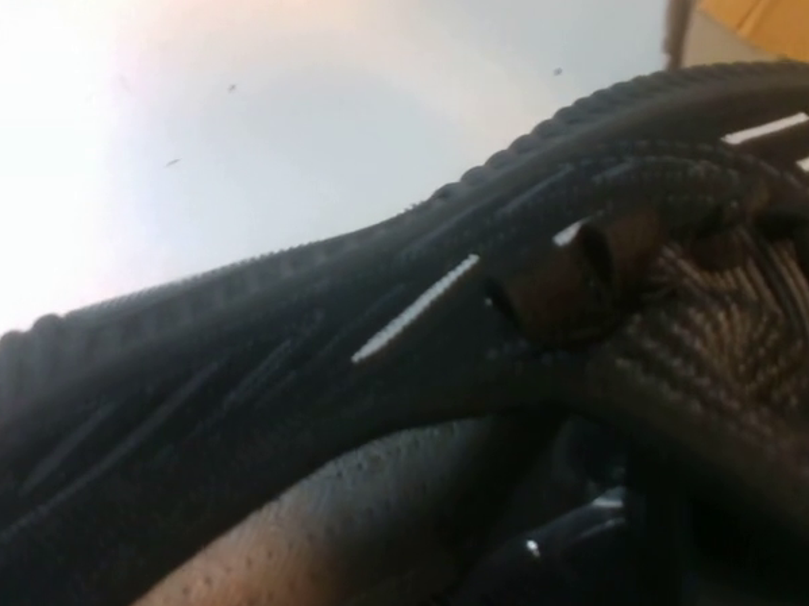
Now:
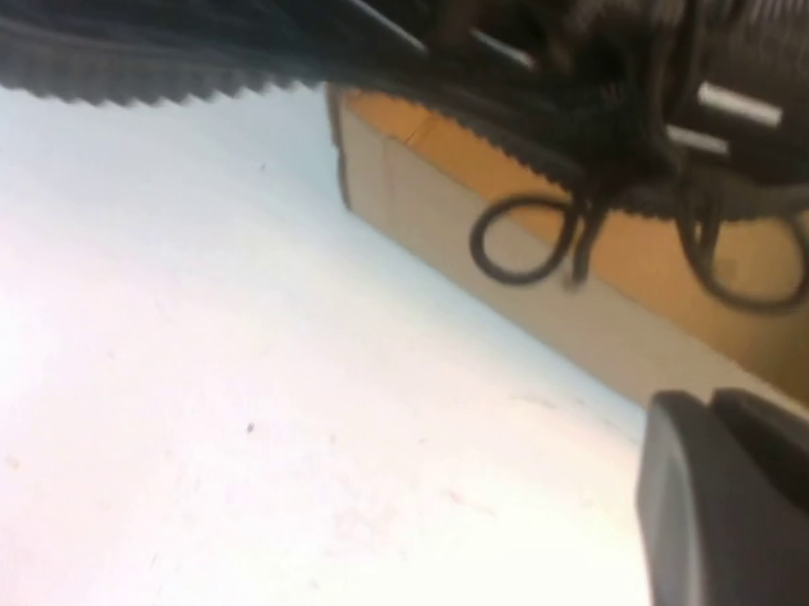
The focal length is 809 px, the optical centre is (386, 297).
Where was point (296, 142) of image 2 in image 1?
[601, 32]
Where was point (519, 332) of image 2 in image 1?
out of view
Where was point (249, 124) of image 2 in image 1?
[534, 15]
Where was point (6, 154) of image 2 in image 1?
[248, 93]
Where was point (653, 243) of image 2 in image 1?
out of view
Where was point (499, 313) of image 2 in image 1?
out of view
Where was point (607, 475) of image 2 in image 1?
out of view
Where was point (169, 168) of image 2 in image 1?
[437, 89]
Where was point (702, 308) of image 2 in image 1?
out of view
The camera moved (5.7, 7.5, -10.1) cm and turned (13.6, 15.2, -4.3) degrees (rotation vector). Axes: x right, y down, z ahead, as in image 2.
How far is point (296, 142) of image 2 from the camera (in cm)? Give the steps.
Match in image 1: (601, 32)
Lens distortion: small
With the camera's turn undone = (601, 32) rotated by (-13.6, -15.2, 4.3) degrees = (387, 247)
Shift in y = 247 - 142 = 105 px
Pixels from centre = 247 - 297 = -50 px
Depth = (focal length · move down - pixels from centre · move ahead) / shift = (809 · 7.5 - (-50) · (-10.1)) / 105 = (6067.5 - 505) / 105 = 5562.5 / 105 = 53.0 cm
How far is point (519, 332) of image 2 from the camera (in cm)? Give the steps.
Match in image 1: out of view, so can't triangulate
Estimated depth ≈ 47.9 cm
